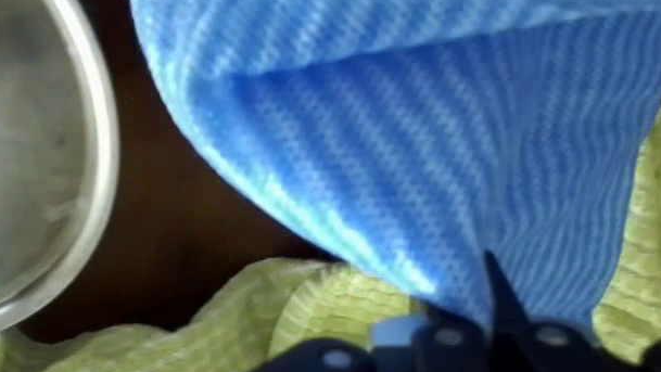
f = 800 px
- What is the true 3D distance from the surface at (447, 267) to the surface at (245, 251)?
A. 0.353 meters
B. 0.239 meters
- B
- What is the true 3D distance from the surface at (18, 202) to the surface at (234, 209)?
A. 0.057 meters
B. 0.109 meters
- B
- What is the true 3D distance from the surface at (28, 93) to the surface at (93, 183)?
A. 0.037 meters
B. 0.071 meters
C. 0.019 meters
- A
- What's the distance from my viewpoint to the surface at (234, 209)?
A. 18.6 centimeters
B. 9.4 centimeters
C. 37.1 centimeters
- C
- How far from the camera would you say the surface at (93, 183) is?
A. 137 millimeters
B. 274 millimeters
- B
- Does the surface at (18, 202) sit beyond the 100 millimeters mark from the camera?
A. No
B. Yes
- B
